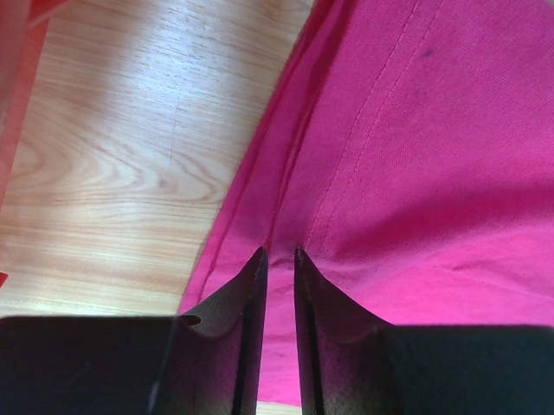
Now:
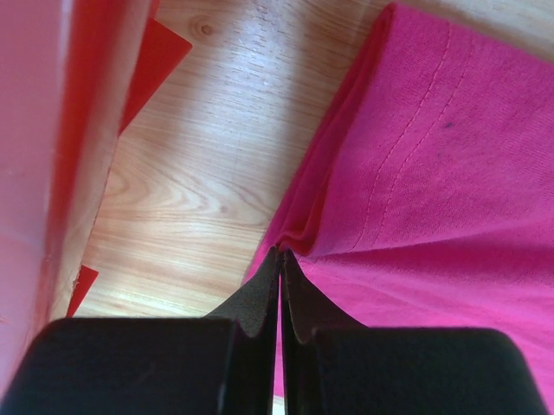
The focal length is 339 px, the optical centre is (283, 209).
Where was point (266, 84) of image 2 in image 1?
[207, 28]
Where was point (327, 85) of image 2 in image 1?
[274, 30]
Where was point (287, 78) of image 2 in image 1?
[231, 21]
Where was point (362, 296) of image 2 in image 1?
hidden
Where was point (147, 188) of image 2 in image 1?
[69, 163]
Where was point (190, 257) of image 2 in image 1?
[125, 246]
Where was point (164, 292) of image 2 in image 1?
[94, 294]
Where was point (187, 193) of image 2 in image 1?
[118, 165]
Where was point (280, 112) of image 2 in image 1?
[224, 63]
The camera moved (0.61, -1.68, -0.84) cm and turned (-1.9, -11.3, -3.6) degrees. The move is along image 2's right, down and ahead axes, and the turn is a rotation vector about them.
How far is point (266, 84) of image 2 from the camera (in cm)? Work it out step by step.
In image 1: (207, 28)
Lens distortion: small
With the camera's turn undone = (207, 28) rotated by (1.9, 11.3, 3.6) degrees = (286, 15)
Disparity in y = 15 - 84 = -69 px
Pixels from centre = 15 - 209 = -194 px
Depth = (focal length * move down - pixels from centre * move ahead) / disparity = (339 * (-1.68) - (-194) * (-0.84)) / (-69) = (-569.52 - 162.96) / (-69) = -732.48 / (-69) = 10.6 cm
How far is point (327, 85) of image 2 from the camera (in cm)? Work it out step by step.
In image 1: (274, 30)
Lens distortion: small
With the camera's turn undone = (274, 30) rotated by (1.9, 11.3, 3.6) degrees = (354, 14)
Disparity in y = 14 - 85 = -71 px
Pixels from centre = 14 - 209 = -195 px
Depth = (focal length * move down - pixels from centre * move ahead) / disparity = (339 * (-1.68) - (-195) * (-0.84)) / (-71) = (-569.52 - 163.8) / (-71) = -733.32 / (-71) = 10.3 cm
